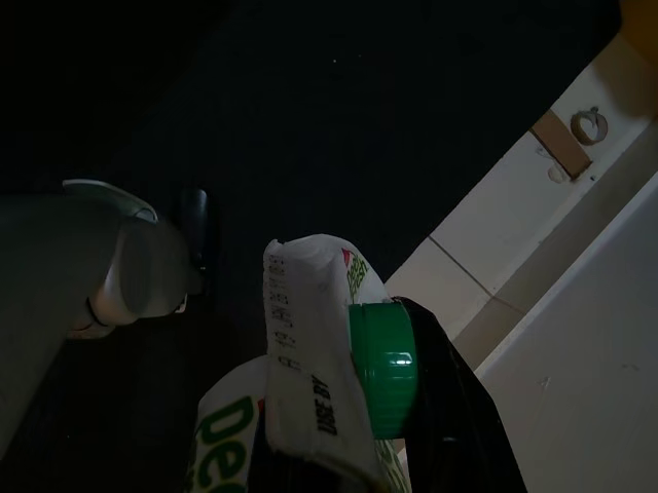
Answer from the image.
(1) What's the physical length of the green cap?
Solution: around 23mm
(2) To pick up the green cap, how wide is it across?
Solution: around 10mm
